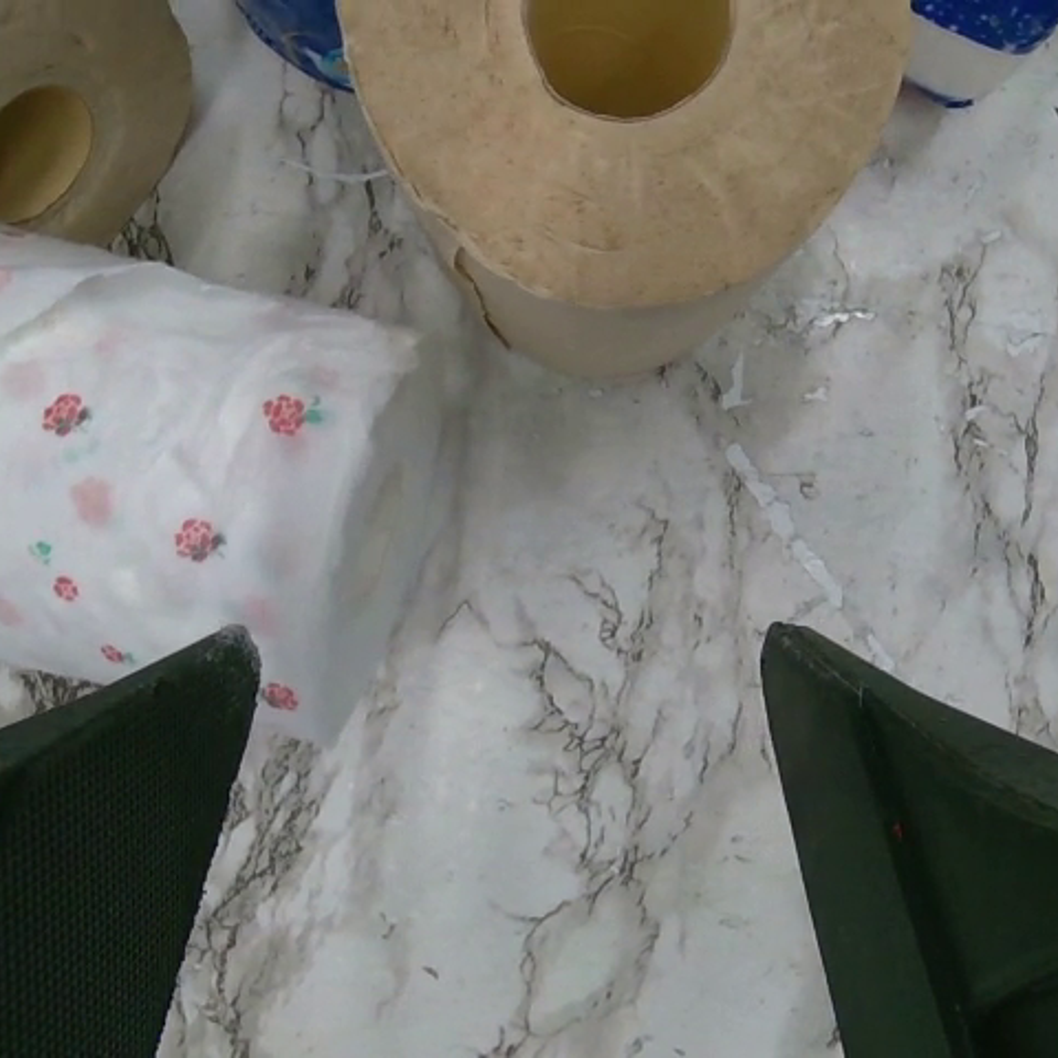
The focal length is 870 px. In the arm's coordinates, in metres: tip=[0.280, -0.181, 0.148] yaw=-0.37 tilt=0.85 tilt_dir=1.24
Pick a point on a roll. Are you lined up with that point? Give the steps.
Roll: at (38, 115)
Where the gripper would land, going straight down: (547, 587)
Offset right in the picture ≈ -0.129 m
Offset up in the picture ≈ 0.129 m
Picture right, in the arm's axes = (cos(yaw), sin(yaw)) = (cos(-0.37), sin(-0.37)) = (0.932, -0.362)
Picture up, in the arm's axes = (-sin(yaw), cos(yaw)) = (0.362, 0.932)
Move = offset right × picture right + offset up × picture up = -0.129 × (0.932, -0.362) + 0.129 × (0.362, 0.932) = (-0.074, 0.167) m
Goal = tip + move = (0.280, -0.181) + (-0.074, 0.167) = (0.206, -0.014) m
Length of the move = √((-0.074)² + 0.167²) = 0.183 m
Lined up (within 0.02 m)? 0.183 ≥ 0.02, so no
